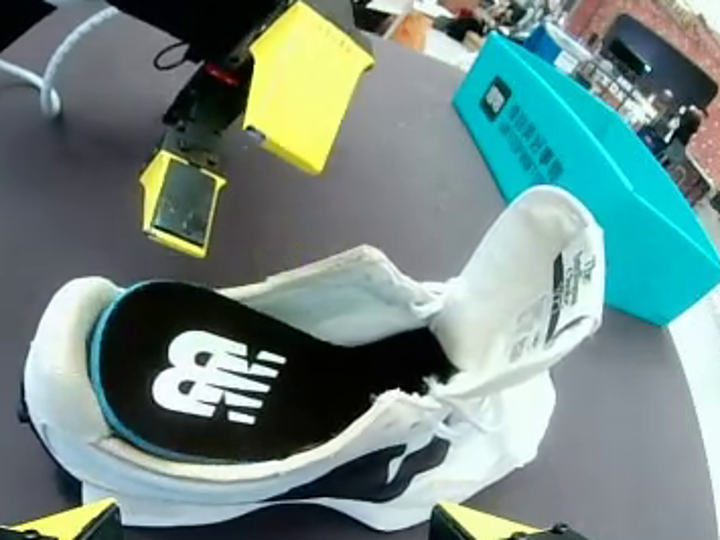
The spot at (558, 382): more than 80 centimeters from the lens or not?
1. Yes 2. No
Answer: 2.
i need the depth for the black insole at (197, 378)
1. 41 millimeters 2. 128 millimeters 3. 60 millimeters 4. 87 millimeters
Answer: 2.
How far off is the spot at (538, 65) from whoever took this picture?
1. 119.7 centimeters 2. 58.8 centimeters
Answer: 2.
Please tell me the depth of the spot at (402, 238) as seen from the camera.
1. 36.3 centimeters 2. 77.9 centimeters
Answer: 1.
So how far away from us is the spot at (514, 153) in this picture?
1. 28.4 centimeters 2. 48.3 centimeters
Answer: 2.
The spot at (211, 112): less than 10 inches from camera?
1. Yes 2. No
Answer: 1.
